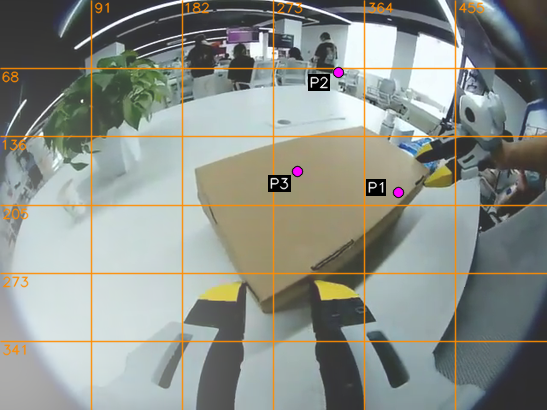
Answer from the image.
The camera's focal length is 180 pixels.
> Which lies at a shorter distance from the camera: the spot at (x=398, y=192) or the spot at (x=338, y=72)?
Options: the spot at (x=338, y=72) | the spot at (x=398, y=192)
the spot at (x=398, y=192)
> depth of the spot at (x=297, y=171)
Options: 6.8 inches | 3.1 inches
6.8 inches
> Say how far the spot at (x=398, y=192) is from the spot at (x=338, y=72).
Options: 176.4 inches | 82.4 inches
176.4 inches
